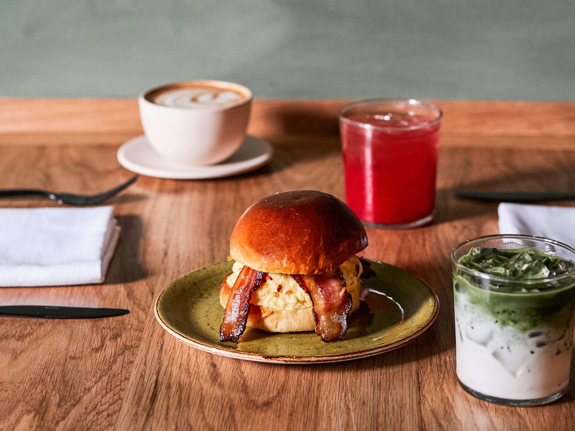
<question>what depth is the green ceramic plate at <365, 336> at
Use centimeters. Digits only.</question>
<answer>80.8</answer>
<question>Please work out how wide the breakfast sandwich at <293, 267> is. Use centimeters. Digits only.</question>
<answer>9.7</answer>
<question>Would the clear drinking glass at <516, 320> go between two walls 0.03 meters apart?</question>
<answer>no</answer>
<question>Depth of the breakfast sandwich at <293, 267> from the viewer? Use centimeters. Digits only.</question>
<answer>81.2</answer>
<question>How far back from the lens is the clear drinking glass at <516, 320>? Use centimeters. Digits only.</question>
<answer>73.9</answer>
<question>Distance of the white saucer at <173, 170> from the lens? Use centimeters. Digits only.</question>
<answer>110.7</answer>
